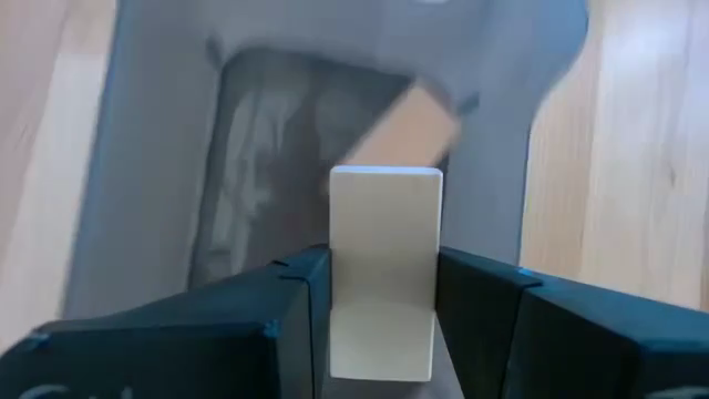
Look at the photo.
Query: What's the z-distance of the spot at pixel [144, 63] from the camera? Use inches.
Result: About 6.6 in
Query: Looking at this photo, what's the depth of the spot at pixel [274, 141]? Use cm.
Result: About 17.6 cm
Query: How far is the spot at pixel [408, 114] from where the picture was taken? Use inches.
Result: About 6.2 in
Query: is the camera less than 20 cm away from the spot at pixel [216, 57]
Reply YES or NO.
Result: YES
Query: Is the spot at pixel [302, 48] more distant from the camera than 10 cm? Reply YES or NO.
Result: YES
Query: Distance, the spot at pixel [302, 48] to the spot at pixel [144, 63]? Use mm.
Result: About 75 mm
